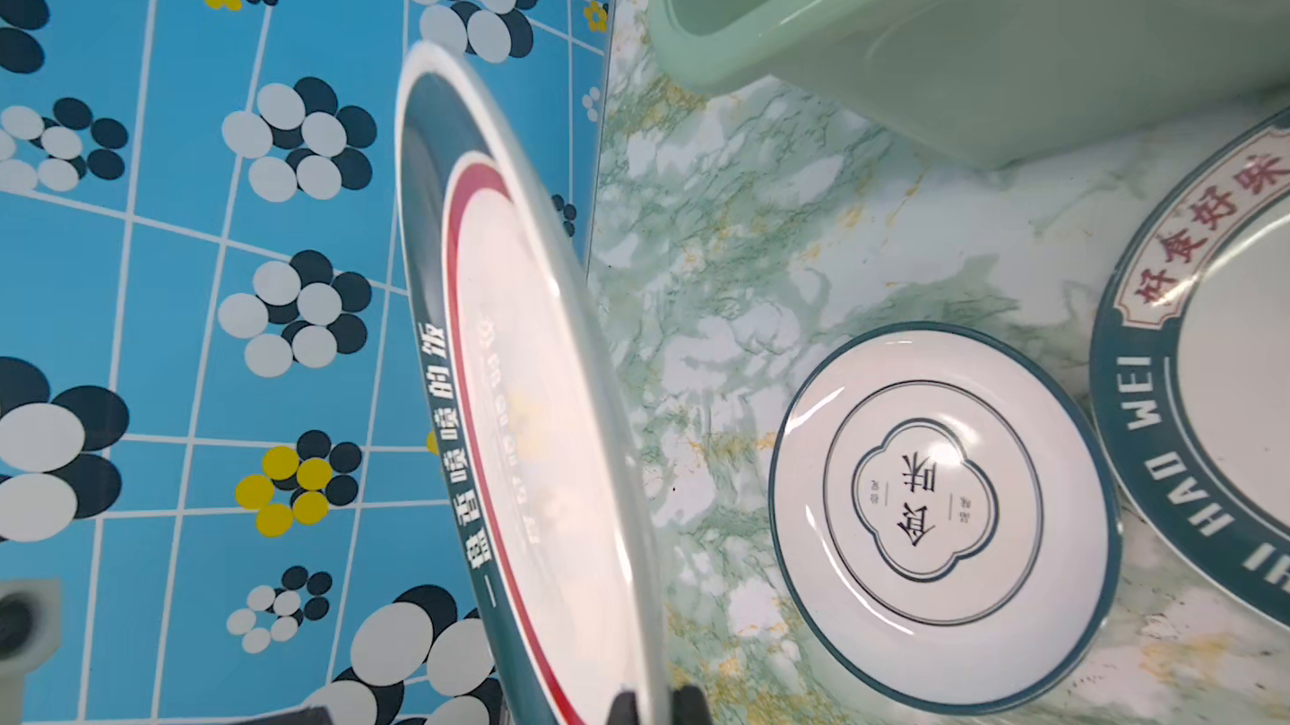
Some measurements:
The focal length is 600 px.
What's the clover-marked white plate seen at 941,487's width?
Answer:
17.3 cm
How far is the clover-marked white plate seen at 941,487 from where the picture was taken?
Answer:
31.2 cm
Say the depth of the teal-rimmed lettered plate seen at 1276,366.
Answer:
21.9 cm
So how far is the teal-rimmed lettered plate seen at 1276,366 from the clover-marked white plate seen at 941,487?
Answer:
13.3 cm
